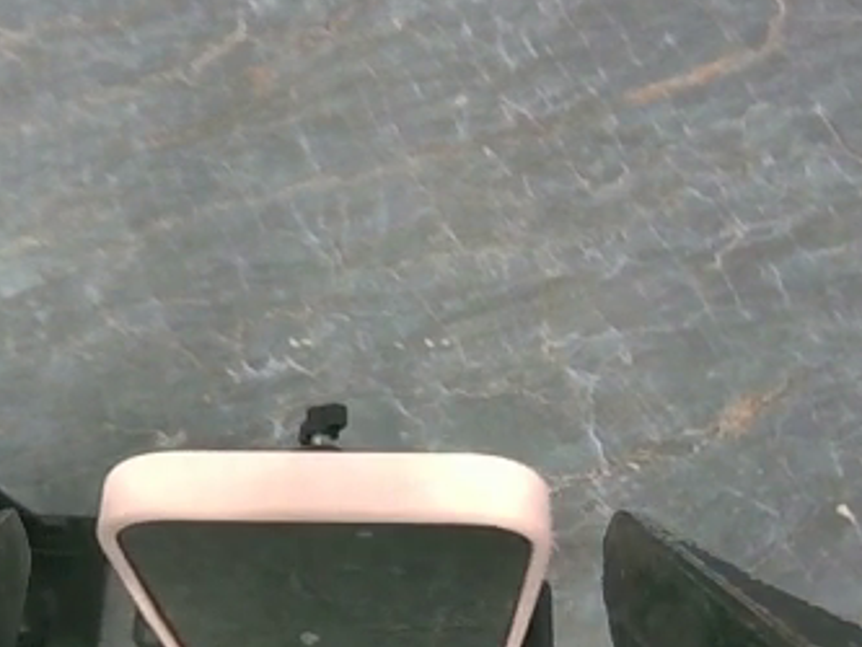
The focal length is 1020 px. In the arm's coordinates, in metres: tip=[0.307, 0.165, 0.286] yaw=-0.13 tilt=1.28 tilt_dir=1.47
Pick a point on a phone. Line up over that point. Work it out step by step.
Phone: at (327, 596)
Spot straight below the gripper: (328, 569)
Gap right in the picture ≈ -0.002 m
Gap up in the picture ≈ 0.000 m
Picture right, in the arm's axes = (cos(yaw), sin(yaw)) = (cos(-0.13), sin(-0.13)) = (0.992, -0.130)
Picture up, in the arm's axes = (-sin(yaw), cos(yaw)) = (0.130, 0.992)
Move = gap right × picture right + gap up × picture up = -0.002 × (0.992, -0.130) + 0.000 × (0.130, 0.992) = (-0.002, 0.000) m
Goal = tip + move = (0.307, 0.165) + (-0.002, 0.000) = (0.305, 0.165) m
Length of the move = √((-0.002)² + 0.000²) = 0.002 m
Lined up already (within 0.02 m)? 0.002 < 0.02, so yes
